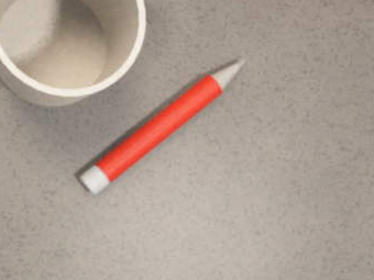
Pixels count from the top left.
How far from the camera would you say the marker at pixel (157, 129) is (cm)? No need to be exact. The depth is 41 cm.
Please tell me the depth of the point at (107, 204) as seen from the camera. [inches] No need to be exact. Maybe 16 in.
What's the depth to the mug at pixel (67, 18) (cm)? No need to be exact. Around 40 cm.
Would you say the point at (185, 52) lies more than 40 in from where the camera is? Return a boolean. False
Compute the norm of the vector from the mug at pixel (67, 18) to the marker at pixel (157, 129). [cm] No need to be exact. I get 9 cm.
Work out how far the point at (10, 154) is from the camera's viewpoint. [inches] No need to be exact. I'd estimate 16 in.
